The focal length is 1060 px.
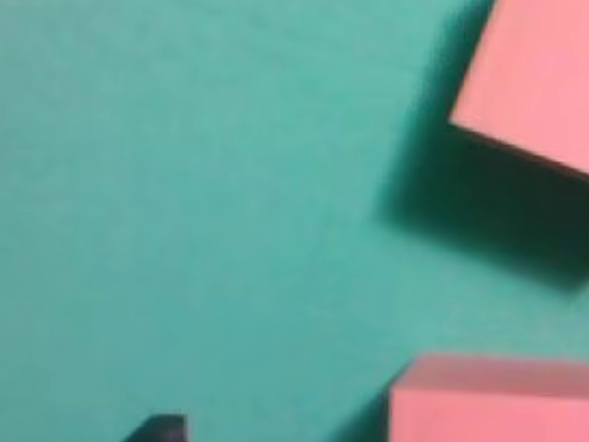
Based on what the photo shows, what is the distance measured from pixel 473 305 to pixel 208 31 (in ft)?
0.18

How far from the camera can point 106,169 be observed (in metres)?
0.16

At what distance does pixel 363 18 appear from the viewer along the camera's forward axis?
0.15 meters

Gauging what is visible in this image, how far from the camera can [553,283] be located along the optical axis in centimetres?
14.8

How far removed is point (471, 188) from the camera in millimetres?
150

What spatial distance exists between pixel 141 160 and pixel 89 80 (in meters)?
0.01

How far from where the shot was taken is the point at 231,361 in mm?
159

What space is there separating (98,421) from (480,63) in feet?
0.27

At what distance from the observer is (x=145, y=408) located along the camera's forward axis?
16.2 cm

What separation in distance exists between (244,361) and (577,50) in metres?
0.07

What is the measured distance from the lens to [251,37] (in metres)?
0.16

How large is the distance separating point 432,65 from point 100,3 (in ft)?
0.17

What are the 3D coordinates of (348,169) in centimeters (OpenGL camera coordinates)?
(0.8, 0.8, -15.4)

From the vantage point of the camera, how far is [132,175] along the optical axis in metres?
0.16

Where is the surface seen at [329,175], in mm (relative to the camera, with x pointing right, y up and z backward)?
(5, 7, -155)

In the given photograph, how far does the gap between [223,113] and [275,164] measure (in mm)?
11

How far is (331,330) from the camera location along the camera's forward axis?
0.15 metres

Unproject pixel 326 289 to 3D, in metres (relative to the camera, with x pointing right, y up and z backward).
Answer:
(0.005, -0.010, -0.155)
